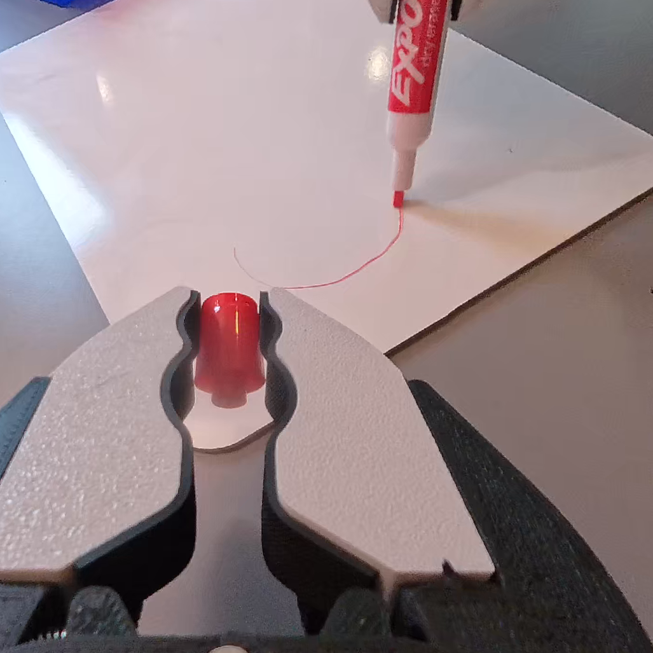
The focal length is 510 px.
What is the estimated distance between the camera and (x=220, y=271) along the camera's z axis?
0.210 m

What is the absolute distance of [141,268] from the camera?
0.692ft

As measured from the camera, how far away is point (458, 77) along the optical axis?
0.890 feet

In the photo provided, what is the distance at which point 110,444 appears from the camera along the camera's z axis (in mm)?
76

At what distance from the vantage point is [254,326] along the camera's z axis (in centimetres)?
13.1

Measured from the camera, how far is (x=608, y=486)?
168mm

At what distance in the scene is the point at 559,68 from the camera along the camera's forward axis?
0.895 ft
